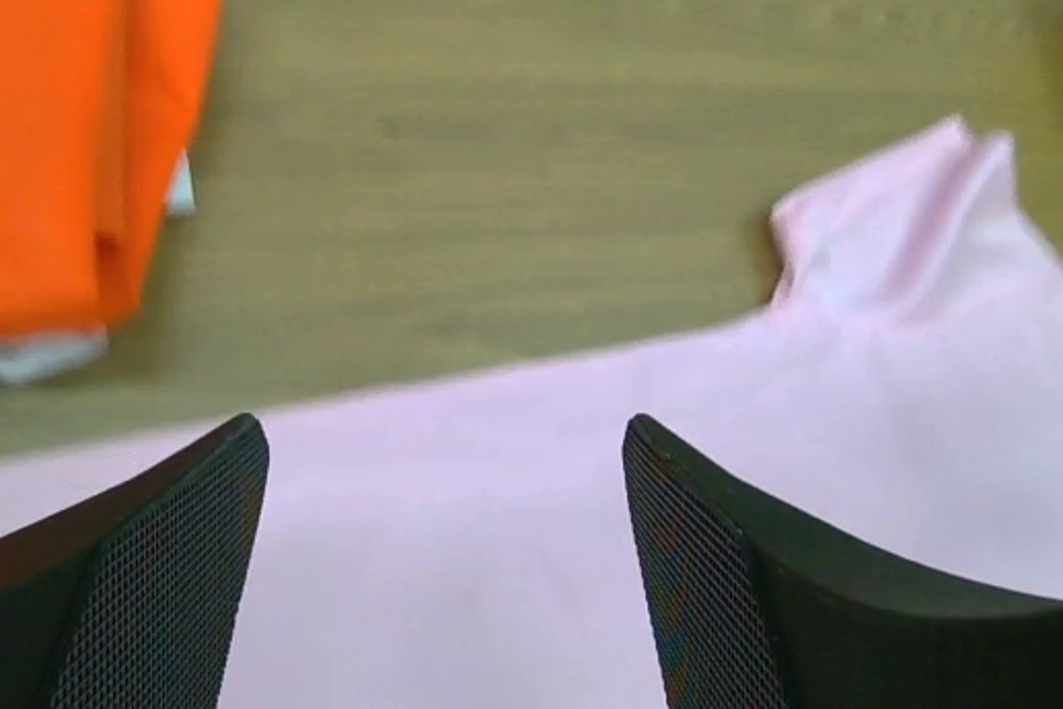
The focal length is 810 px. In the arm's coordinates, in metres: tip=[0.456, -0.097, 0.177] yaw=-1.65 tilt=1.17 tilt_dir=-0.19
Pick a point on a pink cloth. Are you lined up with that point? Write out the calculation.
Pink cloth: pixel (443, 656)
Going straight down, the gripper lands at: (349, 500)
Offset right in the picture: about 0.036 m
Offset up in the picture: about -0.054 m
Picture right, in the arm's axes = (cos(yaw), sin(yaw)) = (cos(-1.65), sin(-1.65)) = (-0.079, -0.997)
Picture up, in the arm's axes = (-sin(yaw), cos(yaw)) = (0.997, -0.079)
Move = offset right * picture right + offset up * picture up = 0.036 * (-0.079, -0.997) + (-0.054) * (0.997, -0.079) = (-0.057, -0.032) m
Goal = tip + move = (0.456, -0.097) + (-0.057, -0.032) = (0.399, -0.129) m
Length of the move = sqrt((-0.057)^2 + (-0.032)^2) = 0.065 m
Lined up (within 0.02 m)? 0.065 >= 0.02, so no
